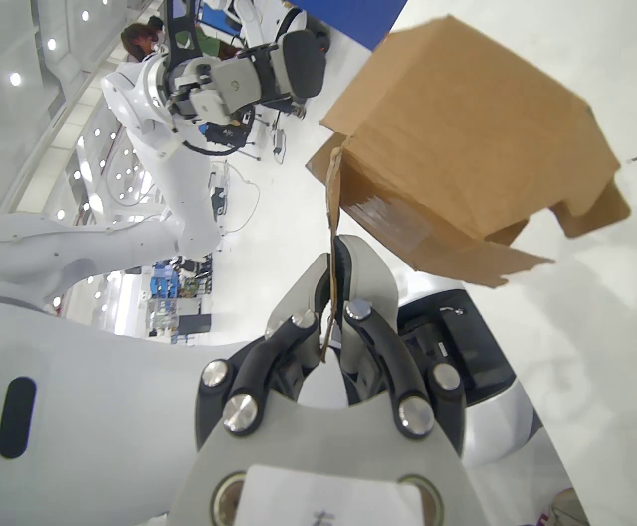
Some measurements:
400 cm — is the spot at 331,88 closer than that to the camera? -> yes
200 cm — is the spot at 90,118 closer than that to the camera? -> no
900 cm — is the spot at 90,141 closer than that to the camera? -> yes
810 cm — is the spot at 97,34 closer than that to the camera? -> yes
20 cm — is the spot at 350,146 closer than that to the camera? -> yes
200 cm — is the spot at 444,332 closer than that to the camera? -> yes
